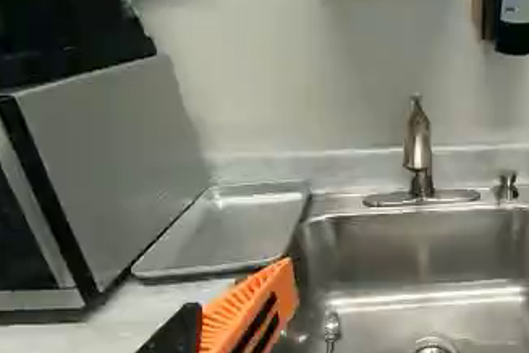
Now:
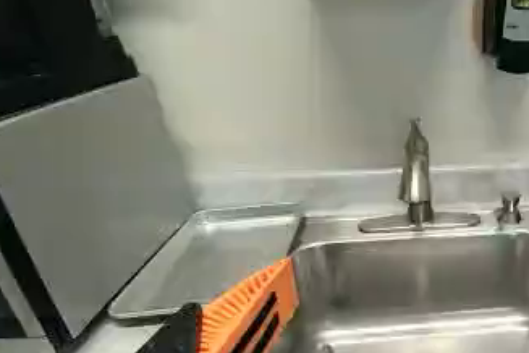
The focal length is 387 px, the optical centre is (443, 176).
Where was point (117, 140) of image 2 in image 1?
[138, 113]
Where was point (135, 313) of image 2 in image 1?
[156, 272]
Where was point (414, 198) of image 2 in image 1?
[417, 165]
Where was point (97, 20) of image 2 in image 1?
[121, 1]
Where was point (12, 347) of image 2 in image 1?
[44, 298]
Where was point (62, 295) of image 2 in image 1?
[90, 252]
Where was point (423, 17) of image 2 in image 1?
[424, 0]
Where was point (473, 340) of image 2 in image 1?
[471, 309]
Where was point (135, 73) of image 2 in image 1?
[154, 52]
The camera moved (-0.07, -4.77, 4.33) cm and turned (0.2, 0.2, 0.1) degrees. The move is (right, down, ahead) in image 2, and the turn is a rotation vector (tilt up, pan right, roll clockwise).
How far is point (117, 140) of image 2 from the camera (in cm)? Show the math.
Same point in image 1: (138, 113)
Lens distortion: small
With the camera's turn undone = (138, 113) rotated by (-0.2, -0.2, -0.1) degrees = (136, 115)
Parallax in y = 115 - 140 = -25 px
Pixels from centre = 115 - 176 = -61 px
Depth = (focal length * move down - pixels from centre * move ahead) / parallax = (387 * (-4.77) - (-61) * 4.33) / (-25) = (-1845.99 - (-264.13)) / (-25) = -1581.86 / (-25) = 63.3 cm
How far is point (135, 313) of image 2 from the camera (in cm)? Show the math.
Same point in image 1: (156, 272)
Lens distortion: small
With the camera's turn undone = (156, 272) rotated by (-0.2, -0.2, -0.1) degrees = (154, 274)
Parallax in y = 274 - 313 = -39 px
Pixels from centre = 274 - 176 = 98 px
Depth = (focal length * move down - pixels from centre * move ahead) / parallax = (387 * (-4.77) - 98 * 4.33) / (-39) = (-1845.99 - 424.34) / (-39) = -2270.33 / (-39) = 58.2 cm
